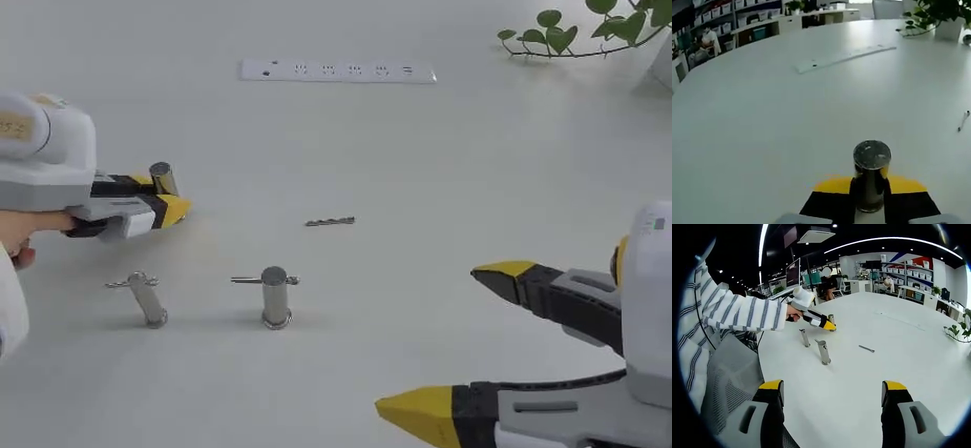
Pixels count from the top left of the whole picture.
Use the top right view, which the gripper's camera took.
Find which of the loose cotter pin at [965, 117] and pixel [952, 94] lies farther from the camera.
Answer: Pixel [952, 94].
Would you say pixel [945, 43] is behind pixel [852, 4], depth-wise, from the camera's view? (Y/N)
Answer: N.
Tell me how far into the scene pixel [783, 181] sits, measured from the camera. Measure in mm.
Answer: 145 mm.
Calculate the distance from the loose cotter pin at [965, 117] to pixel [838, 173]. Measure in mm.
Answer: 185 mm.
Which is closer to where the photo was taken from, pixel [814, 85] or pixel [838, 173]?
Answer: Pixel [838, 173].
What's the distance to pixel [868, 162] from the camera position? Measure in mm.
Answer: 78 mm.
